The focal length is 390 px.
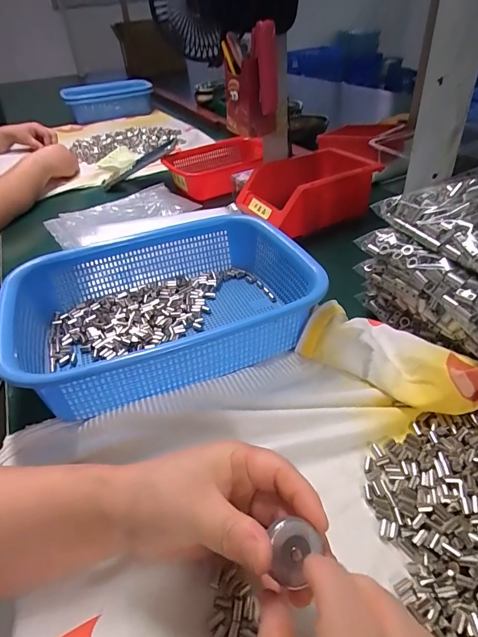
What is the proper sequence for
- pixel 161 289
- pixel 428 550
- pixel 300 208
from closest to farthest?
pixel 428 550
pixel 161 289
pixel 300 208

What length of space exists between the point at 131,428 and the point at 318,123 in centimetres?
85.0

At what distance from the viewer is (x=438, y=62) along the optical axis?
12.66 inches

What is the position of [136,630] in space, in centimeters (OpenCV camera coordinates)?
(-5.9, 17.8, 22.4)

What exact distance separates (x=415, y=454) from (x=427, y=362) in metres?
0.076

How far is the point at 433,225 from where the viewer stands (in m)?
0.328

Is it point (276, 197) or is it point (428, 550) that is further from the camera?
point (276, 197)

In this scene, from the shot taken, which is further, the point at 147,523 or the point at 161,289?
the point at 161,289

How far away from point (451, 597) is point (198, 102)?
4.620 ft

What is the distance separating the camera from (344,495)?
0.280 m

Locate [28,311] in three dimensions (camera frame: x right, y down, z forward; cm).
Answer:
(-22.1, -0.8, 41.2)

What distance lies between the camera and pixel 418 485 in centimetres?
27.7

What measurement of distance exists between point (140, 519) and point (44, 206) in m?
0.725

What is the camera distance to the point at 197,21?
0.562m

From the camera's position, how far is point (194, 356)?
1.061 feet

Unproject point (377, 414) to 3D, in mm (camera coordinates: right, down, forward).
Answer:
(111, 77, 315)

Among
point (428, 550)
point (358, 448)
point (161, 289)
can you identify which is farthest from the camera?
point (161, 289)

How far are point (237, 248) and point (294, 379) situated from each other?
202 mm

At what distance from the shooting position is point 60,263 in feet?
1.397

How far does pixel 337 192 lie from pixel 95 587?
51.1cm

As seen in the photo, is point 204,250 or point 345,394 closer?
point 345,394

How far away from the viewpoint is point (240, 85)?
53.3 centimetres

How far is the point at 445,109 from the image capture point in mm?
347
